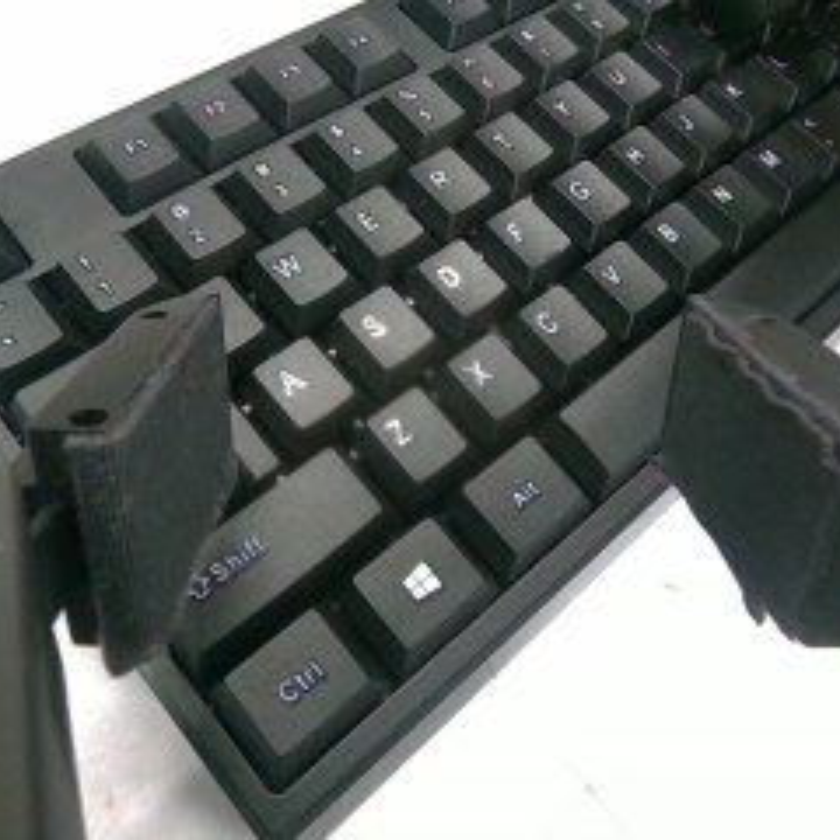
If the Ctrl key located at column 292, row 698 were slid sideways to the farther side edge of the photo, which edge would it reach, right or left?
right
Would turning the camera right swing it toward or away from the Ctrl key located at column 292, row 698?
away from
